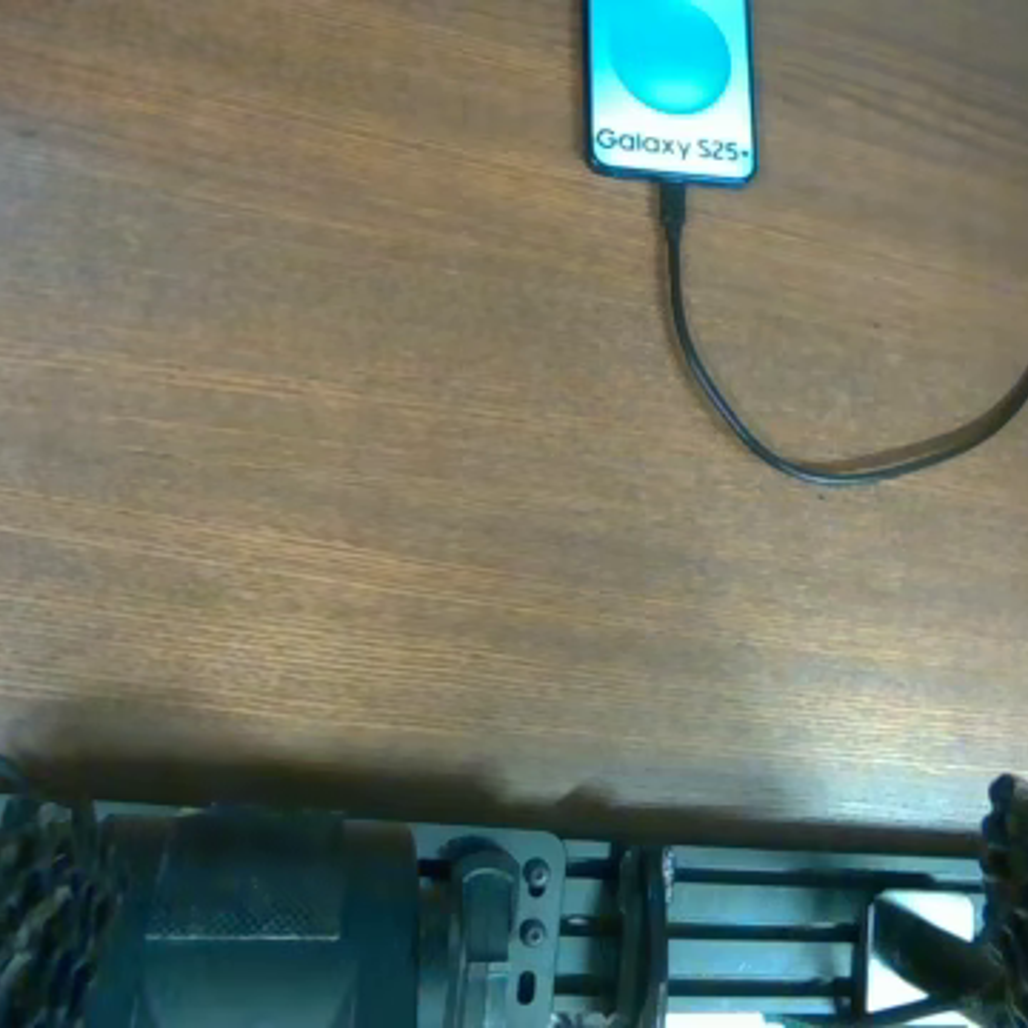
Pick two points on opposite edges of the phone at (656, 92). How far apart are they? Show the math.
Physical size ≈ 7.4 cm
Endpoints: (586, 92), (752, 92)
Apparent size = 752 − 586 = 166 px
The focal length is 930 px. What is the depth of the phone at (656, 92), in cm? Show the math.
Depth = focal length × physical size ÷ apparent size = 930 × 7.4 ÷ 166 = 41.5 cm
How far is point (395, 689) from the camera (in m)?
0.346
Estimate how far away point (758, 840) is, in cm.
37.4
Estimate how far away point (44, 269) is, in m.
0.332
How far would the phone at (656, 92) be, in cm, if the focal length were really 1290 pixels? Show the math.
Depth = focal length × physical size ÷ apparent size = 1290 × 7.4 ÷ 166 = 57.5 cm
